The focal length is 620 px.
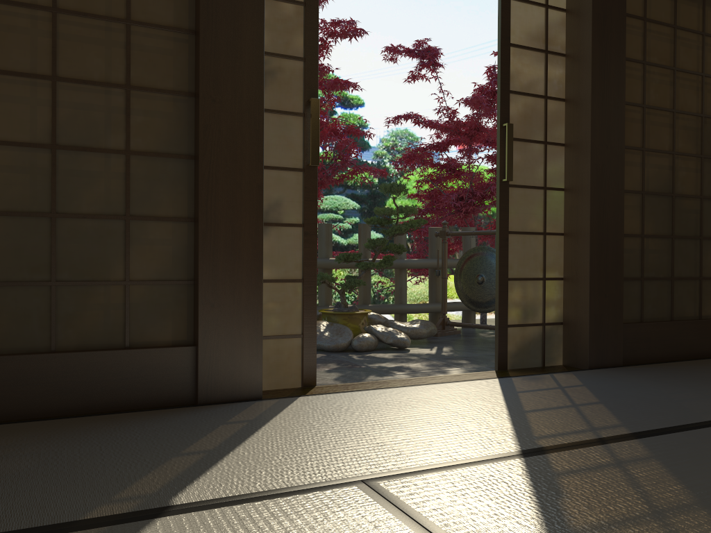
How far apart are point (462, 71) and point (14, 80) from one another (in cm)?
859

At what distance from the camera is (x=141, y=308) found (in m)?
2.39

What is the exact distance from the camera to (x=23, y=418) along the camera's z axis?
218cm

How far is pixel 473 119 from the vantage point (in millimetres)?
6924

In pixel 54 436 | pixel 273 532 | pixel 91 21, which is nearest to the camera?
pixel 273 532

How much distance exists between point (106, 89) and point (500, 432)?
189cm

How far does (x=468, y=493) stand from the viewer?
148cm

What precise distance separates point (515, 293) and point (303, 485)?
208cm

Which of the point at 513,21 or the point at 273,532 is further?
the point at 513,21

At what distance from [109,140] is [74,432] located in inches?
42.2

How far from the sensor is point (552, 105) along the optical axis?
3.41 metres

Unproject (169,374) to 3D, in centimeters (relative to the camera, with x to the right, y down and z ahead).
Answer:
(-72, 42, 239)

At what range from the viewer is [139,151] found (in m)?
2.38

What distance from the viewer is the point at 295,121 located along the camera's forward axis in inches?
109

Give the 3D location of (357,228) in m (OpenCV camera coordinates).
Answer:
(0.03, -0.59, 9.61)

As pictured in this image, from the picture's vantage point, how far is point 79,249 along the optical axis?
7.53ft

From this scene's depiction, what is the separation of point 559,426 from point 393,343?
2.55 m

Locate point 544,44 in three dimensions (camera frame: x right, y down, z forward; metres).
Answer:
(1.04, -1.22, 3.38)

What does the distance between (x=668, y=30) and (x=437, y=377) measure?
8.21 feet

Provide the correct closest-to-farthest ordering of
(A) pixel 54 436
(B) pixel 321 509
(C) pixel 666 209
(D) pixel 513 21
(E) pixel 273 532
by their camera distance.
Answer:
(E) pixel 273 532
(B) pixel 321 509
(A) pixel 54 436
(D) pixel 513 21
(C) pixel 666 209

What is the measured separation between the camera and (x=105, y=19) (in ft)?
7.61

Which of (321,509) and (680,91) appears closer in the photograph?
(321,509)

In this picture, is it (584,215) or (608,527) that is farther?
(584,215)
